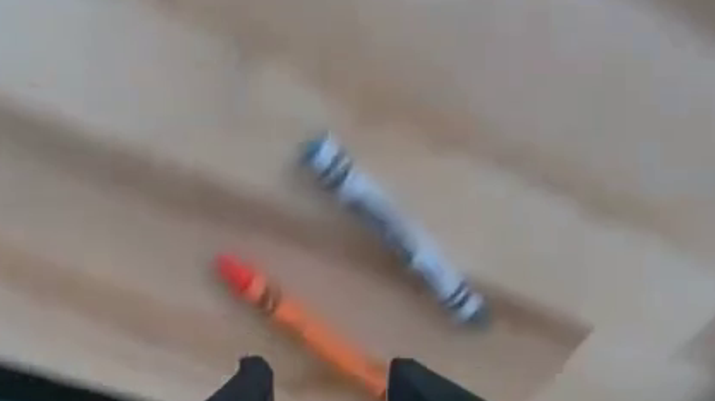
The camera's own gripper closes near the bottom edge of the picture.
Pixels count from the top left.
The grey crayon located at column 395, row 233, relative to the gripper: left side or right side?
From what I can see, right.
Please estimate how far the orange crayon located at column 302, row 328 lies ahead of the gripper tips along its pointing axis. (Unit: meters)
It's 0.082 meters.
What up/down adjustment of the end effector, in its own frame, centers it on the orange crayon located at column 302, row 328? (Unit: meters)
It's 0.027 meters down.
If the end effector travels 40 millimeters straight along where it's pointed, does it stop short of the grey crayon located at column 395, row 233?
yes
